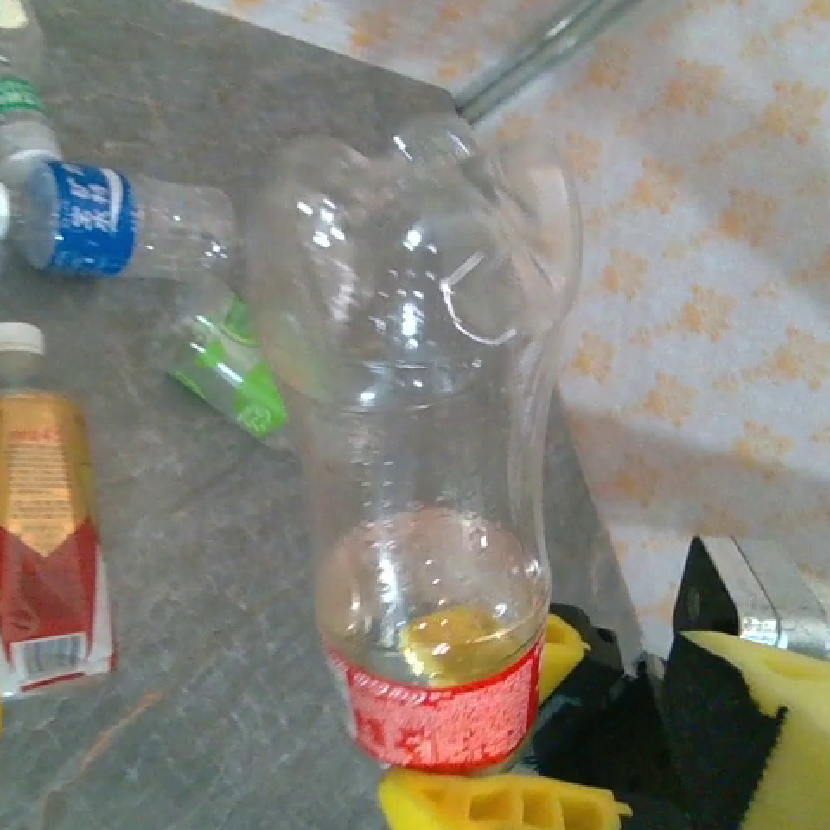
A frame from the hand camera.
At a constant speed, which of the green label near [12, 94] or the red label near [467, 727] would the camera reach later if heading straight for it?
the green label
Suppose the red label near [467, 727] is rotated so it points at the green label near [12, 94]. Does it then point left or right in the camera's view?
left
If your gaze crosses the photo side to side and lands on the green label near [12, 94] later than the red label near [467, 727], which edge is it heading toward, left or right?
left
